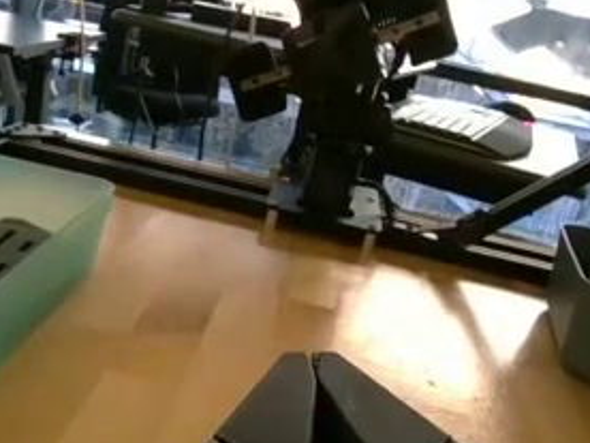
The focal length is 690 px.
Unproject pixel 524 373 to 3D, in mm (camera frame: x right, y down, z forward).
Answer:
(178, 119, 550)

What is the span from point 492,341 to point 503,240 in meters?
0.242

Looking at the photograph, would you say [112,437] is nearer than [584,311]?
Yes

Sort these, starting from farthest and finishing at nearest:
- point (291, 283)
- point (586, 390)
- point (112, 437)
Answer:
point (291, 283)
point (586, 390)
point (112, 437)

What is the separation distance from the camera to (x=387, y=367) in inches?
19.87

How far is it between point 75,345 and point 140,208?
289 millimetres

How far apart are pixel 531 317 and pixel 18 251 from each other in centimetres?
46.3

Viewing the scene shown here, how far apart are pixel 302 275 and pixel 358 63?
0.634 feet

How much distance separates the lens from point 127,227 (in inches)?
25.46

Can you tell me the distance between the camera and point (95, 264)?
1.823ft

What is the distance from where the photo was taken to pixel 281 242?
0.702m

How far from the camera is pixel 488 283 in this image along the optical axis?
730mm

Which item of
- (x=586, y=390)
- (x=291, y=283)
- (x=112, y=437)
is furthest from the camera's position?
(x=291, y=283)

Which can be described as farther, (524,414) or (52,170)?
(52,170)

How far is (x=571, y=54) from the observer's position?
3.458m

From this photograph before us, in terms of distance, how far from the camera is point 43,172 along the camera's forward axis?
55.4cm

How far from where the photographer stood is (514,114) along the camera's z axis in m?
1.459

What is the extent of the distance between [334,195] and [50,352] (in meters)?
0.405

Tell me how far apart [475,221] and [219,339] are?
373 millimetres

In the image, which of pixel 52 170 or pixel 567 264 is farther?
pixel 567 264

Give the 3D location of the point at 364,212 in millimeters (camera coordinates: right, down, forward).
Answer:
(74, -8, 774)

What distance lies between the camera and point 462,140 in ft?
3.457

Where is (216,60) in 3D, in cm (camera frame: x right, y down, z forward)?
(-13.0, -25.9, 113.6)
